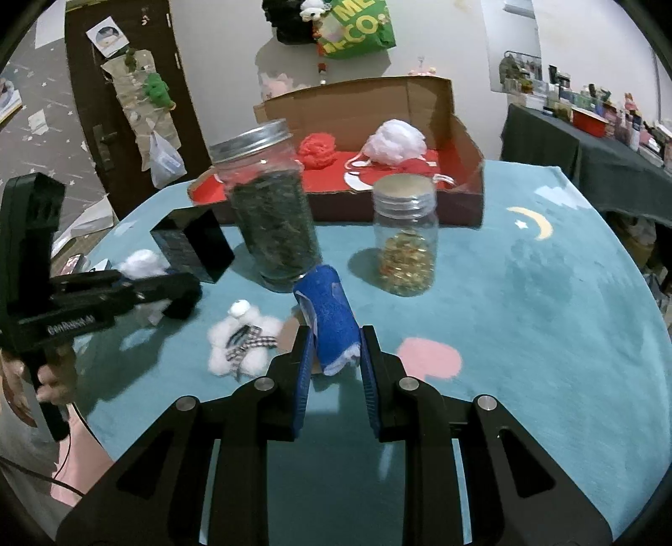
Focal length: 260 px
Operator: In three-dimensional space, how far apart are the surface at column 310, row 359 and the surface at column 139, row 223? [millimetres] Leave out the unit.
Robot: 565
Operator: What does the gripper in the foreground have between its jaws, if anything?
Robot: It has a rolled piece of blue fabric with a white edge at its fingertips.
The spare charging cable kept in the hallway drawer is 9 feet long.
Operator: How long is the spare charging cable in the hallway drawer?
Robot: The spare charging cable is 9 feet long.
Operator: Give the 3D distance separating the blue rolled cloth near column 330, row 316 and the checked bow near column 246, row 344. [millimetres] Leave out the unit.
Robot: 71
Operator: Tell me if the blue rolled cloth near column 330, row 316 is farther away than the surface at column 139, row 223.
Robot: no
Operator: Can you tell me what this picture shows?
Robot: A robotic or hand-held gripper reaches over a table covered in light blue cloth, with glass jars, a small white plush and an open cardboard box on it, while another gripper device is held at the left.
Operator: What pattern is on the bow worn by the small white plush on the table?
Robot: Black and white checks
